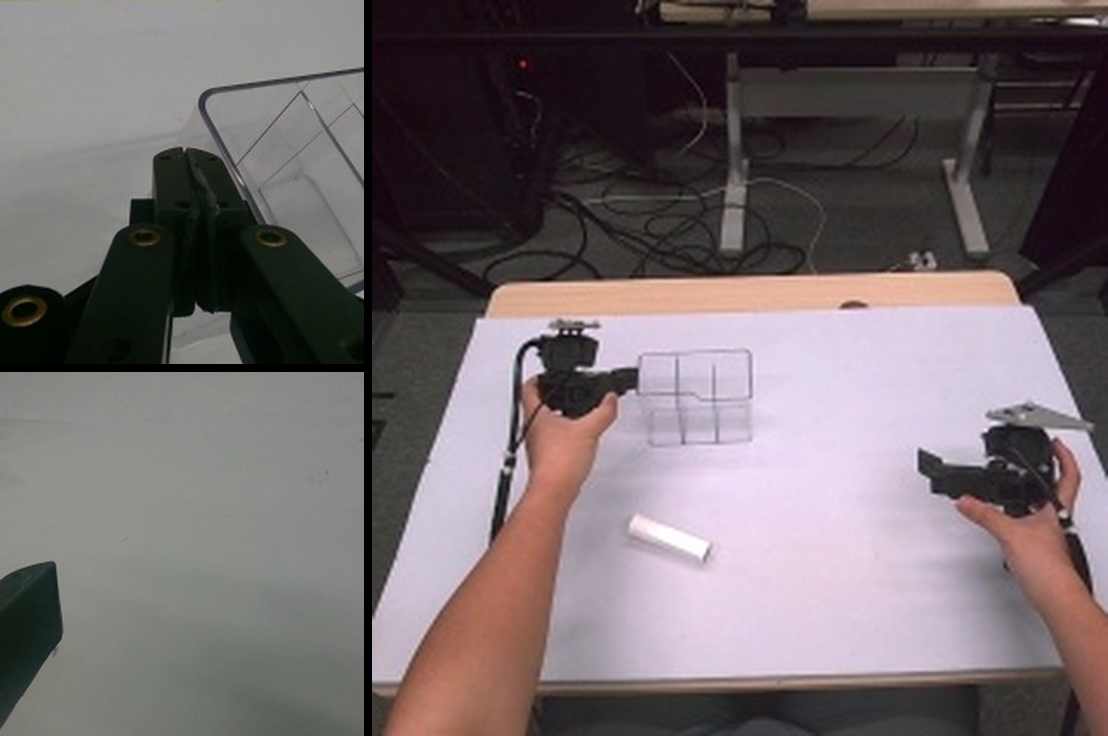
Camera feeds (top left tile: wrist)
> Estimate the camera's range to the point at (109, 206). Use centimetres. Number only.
18.7
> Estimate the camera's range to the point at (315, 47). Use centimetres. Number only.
31.2
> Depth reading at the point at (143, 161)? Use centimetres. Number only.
20.7
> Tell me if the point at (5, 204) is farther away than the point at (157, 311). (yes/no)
Yes.
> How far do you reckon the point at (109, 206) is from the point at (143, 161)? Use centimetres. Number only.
3.5
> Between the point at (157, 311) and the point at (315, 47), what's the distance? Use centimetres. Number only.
30.7
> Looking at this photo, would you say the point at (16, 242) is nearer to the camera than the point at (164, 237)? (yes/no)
No.
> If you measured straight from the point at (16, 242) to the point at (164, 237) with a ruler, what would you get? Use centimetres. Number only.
11.5
